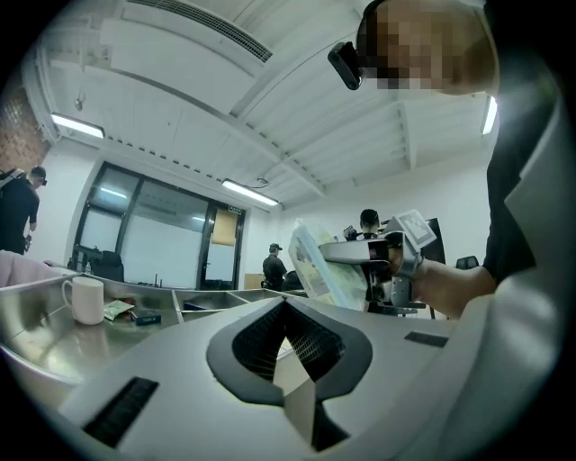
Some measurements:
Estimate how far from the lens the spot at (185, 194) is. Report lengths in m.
Approximately 2.61 m
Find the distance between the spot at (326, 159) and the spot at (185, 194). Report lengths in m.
Approximately 3.05 m
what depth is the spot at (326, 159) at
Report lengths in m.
Approximately 2.20 m
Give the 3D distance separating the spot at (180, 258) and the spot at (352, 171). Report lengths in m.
Approximately 3.95 m
